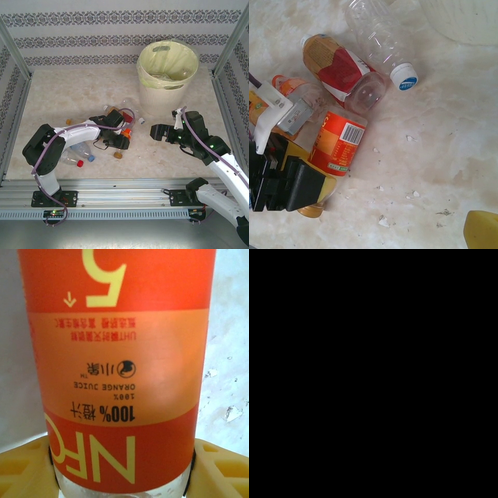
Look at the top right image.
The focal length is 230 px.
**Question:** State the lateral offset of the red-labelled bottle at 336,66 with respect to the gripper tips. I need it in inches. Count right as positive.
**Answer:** -0.9

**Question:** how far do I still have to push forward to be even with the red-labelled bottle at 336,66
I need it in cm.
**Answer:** 25.3

